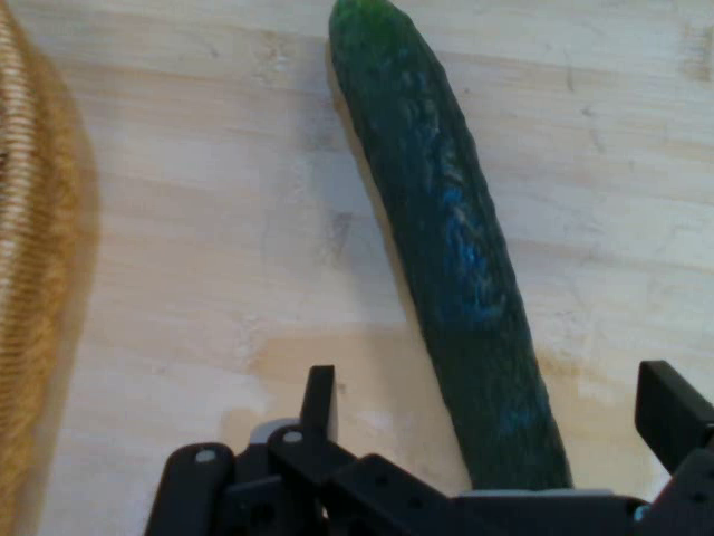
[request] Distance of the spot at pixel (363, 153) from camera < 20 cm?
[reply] no
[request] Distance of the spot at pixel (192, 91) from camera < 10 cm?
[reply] no
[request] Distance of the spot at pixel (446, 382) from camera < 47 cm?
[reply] yes
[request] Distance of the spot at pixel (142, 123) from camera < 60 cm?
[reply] yes
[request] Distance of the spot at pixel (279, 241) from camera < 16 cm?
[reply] no
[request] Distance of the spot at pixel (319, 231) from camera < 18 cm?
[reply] no
